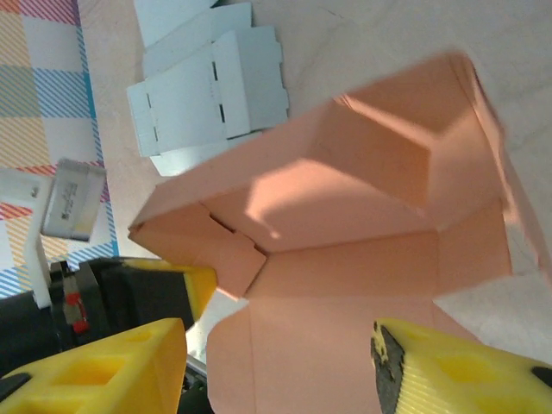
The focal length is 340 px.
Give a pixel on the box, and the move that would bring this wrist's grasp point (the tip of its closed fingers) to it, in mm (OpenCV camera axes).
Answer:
[345,215], offset (41, -31, 103)

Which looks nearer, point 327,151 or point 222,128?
point 327,151

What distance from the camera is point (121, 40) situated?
526 mm

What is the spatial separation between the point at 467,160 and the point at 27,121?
71.1cm

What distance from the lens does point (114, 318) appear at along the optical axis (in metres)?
0.192

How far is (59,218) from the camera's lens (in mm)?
176

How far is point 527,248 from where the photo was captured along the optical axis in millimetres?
231

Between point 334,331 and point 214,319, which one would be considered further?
point 214,319

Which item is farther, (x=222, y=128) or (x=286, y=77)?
(x=222, y=128)

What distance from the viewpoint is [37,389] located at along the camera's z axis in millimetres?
59

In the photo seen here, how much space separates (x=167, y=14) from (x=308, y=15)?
0.200m

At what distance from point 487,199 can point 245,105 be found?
0.242 m

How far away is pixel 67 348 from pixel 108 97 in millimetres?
534

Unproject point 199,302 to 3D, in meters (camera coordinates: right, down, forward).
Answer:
(-0.047, 0.062, 0.222)

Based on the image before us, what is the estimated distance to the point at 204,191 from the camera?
0.163 metres

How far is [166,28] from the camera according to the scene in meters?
0.418

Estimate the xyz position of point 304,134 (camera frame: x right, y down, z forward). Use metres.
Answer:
(0.012, -0.028, 0.129)

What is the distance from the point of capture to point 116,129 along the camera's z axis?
590mm
